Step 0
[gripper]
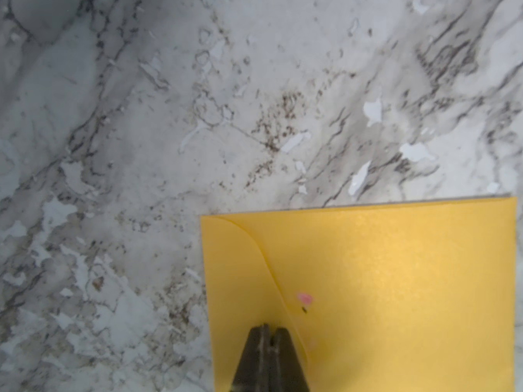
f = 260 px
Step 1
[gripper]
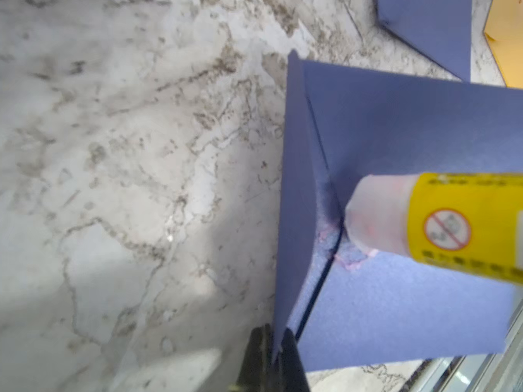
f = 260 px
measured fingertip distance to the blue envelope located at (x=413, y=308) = 6.8 centimeters
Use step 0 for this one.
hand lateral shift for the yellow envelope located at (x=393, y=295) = right: 4.3 centimeters
